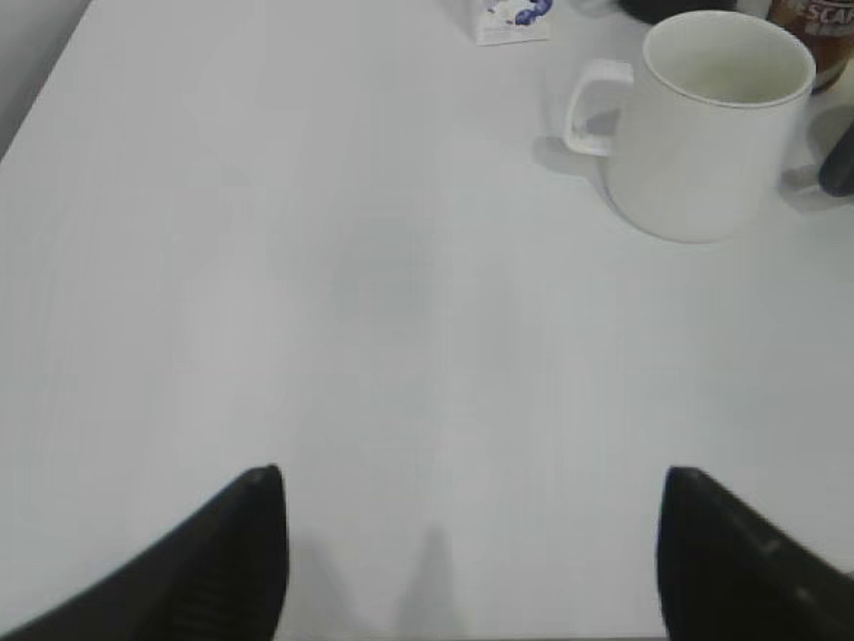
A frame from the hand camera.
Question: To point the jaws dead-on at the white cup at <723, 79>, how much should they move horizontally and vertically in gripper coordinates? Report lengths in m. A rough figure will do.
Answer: 0.14m to the right, 0.06m up.

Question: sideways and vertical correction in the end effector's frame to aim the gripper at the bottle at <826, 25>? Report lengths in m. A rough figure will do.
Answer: 0.22m to the right, 0.08m up.

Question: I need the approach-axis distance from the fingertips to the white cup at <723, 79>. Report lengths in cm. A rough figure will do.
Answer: Roughly 31cm.

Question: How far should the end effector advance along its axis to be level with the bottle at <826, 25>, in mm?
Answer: Roughly 363mm.

